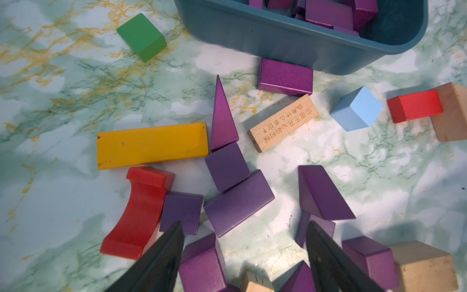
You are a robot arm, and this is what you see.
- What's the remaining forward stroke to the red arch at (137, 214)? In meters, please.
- 0.031 meters
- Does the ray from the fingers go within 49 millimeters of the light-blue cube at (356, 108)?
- no
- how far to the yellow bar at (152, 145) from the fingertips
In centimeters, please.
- 10.2 centimeters
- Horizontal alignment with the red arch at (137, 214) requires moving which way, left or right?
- left
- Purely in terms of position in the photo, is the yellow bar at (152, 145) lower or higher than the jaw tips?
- higher
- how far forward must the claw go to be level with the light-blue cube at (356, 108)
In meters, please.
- 0.098 meters
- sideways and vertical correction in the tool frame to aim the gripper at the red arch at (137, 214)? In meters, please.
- left: 0.086 meters, down: 0.026 meters
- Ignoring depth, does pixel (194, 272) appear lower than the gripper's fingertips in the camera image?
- yes
